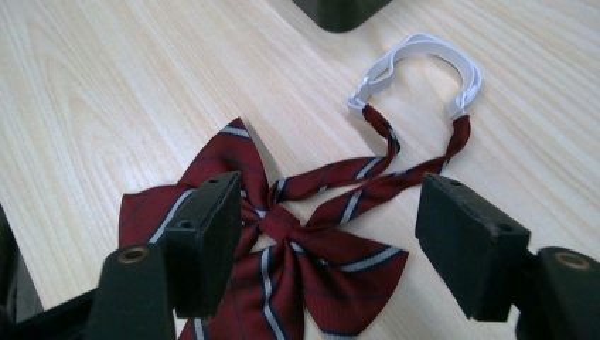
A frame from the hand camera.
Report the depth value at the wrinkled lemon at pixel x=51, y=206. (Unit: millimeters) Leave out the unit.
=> No wrinkled lemon in view.
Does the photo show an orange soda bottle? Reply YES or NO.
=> NO.
